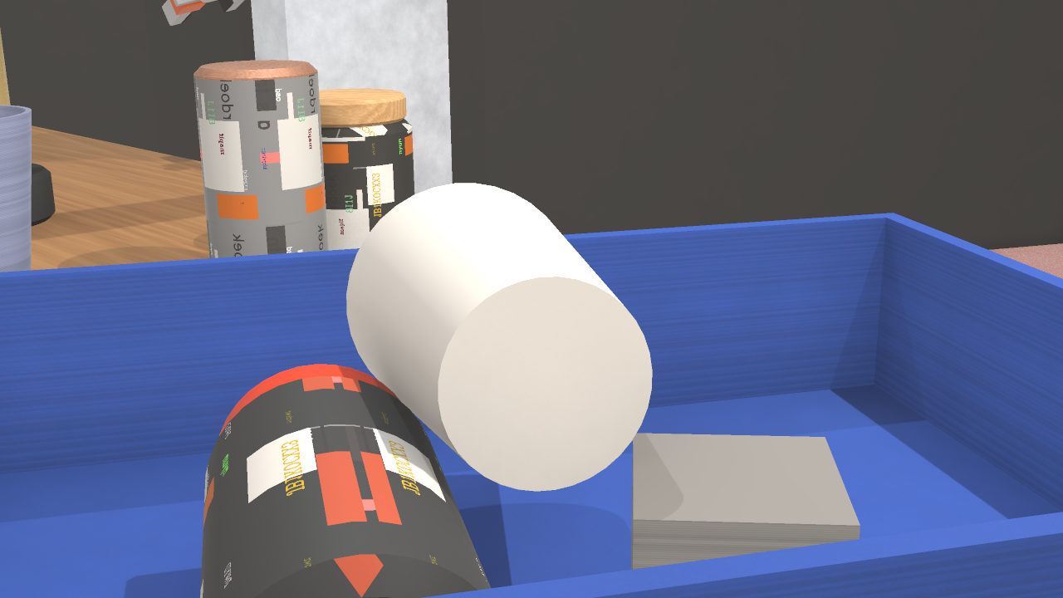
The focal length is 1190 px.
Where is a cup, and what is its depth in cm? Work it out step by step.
Location: (499, 336)
Edge pixels: (421, 419), (578, 254)
Size in pixels = √((578 − 421)² + (419 − 254)²) = 228 px
Real size ≈ 6.0 cm
Distance from the camera = focal length × real size ÷ size in pixels = 1190 × 6.0 ÷ 228 = 31.3 cm
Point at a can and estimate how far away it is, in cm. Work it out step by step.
Location: (262, 157)
Edge pixels: (200, 161), (322, 153)
Size in pixels = √((322 − 200)² + (161 − 153)²) = 122 px
Real size ≈ 6.5 cm
Distance from the camera = focal length × real size ÷ size in pixels = 1190 × 6.5 ÷ 122 = 63.4 cm
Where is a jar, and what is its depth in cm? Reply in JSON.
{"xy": [330, 497], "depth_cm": 25.7}
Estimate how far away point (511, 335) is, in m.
0.29
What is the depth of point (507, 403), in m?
0.29
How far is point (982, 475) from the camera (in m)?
0.42
